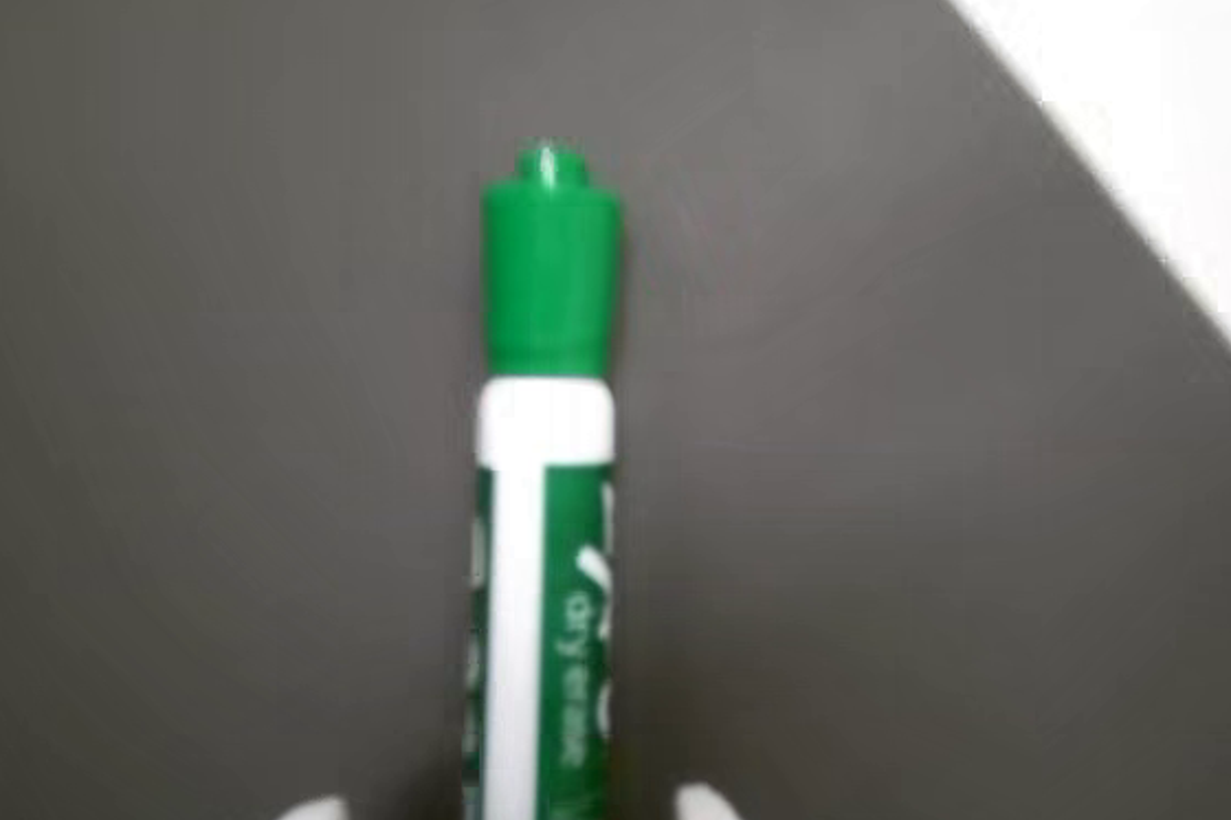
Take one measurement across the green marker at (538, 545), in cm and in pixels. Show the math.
True size ≈ 1.9 cm
Edges: (473, 544), (611, 548)
Apparent size = √((611 − 473)² + (548 − 544)²) = 138 px
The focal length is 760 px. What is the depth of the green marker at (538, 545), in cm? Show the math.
Distance = focal length × true size ÷ apparent size = 760 × 1.9 ÷ 138 = 10.5 cm
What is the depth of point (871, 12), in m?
0.11
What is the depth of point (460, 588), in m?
0.12
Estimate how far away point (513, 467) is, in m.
0.10
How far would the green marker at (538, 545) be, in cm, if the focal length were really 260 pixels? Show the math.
Distance = focal length × true size ÷ apparent size = 260 × 1.9 ÷ 138 = 3.6 cm
